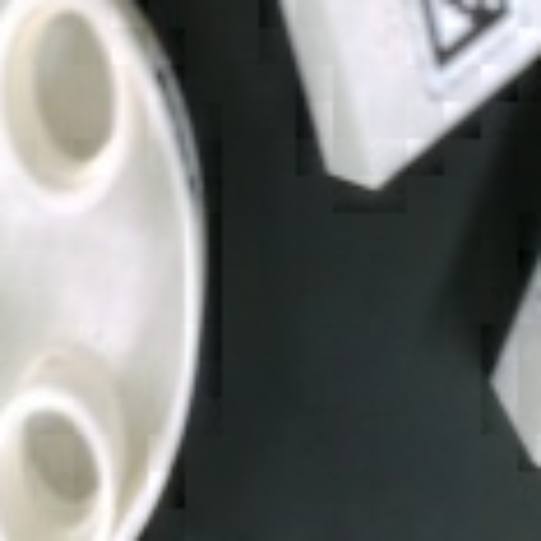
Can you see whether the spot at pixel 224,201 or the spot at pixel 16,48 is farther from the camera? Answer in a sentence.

Of the spot at pixel 224,201 and the spot at pixel 16,48, the camera is farther from the spot at pixel 224,201.

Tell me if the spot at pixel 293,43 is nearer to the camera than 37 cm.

yes

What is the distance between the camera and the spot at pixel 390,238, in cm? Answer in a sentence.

In camera coordinates, the spot at pixel 390,238 has a depth of 21.5 cm.

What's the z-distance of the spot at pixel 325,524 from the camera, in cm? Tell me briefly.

The depth of the spot at pixel 325,524 is 22.6 cm.

